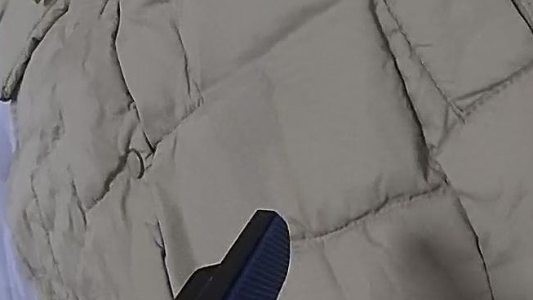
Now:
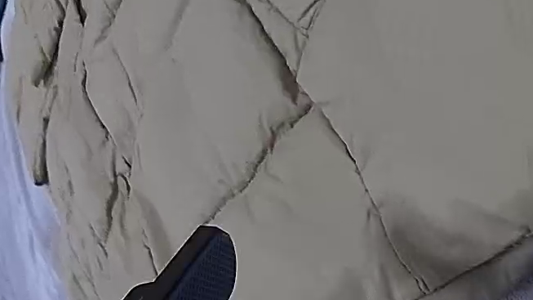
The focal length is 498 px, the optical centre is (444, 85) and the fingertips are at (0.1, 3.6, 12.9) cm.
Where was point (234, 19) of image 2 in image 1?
[374, 65]
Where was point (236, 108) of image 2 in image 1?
[345, 157]
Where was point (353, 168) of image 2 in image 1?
[479, 262]
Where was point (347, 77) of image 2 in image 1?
[505, 181]
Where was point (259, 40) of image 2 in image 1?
[400, 100]
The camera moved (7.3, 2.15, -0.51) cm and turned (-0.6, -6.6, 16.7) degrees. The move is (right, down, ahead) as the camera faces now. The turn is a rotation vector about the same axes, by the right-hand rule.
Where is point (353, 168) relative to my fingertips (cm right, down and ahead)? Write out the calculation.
In image 1: (479, 262)
Lens distortion: small
Corrected for the turn = (479, 262) rotated by (0.6, 6.6, -16.7) degrees = (586, 234)
Parallax in x = 586 - 353 = 233 px
Pixels from centre = 586 - 444 = 142 px
Depth = (focal length * move right - pixels from centre * move ahead) / parallax = (498 * 7.3 - 142 * (-0.51)) / 233 = (3635.4 - (-72.42)) / 233 = 3707.82 / 233 = 15.9 cm
Right of the camera = (x - centre x) * depth / focal length = (353 - 444) * 15.9 / 498 = -2.9 cm
Down from the camera = (y - centre y) * depth / focal length = (168 - 85) * 15.9 / 498 = 2.6 cm
Offset = (right, down, depth) - fingertips = (-2.9, 2.6, 15.9) - (0.1, 3.6, 12.9) = (-3.0, -1.0, 3.0) cm
Between the fingers? no
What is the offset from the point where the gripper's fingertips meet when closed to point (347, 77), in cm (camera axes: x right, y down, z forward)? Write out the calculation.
In image 1: (505, 181)
Lens distortion: small
Corrected for the turn = (505, 181) rotated by (0.6, 6.6, -16.7) degrees = (588, 147)
Parallax in x = 588 - 347 = 241 px
Pixels from centre = 588 - 444 = 144 px
Depth = (focal length * move right - pixels from centre * move ahead) / parallax = (498 * 7.3 - 144 * (-0.51)) / 241 = (3635.4 - (-73.44)) / 241 = 3708.84 / 241 = 15.4 cm
Right of the camera = (x - centre x) * depth / focal length = (347 - 444) * 15.4 / 498 = -3.0 cm
Down from the camera = (y - centre y) * depth / focal length = (77 - 85) * 15.4 / 498 = -0.2 cm
Offset = (right, down, depth) - fingertips = (-3.0, -0.2, 15.4) - (0.1, 3.6, 12.9) = (-3.1, -3.8, 2.5) cm
Between the fingers? no
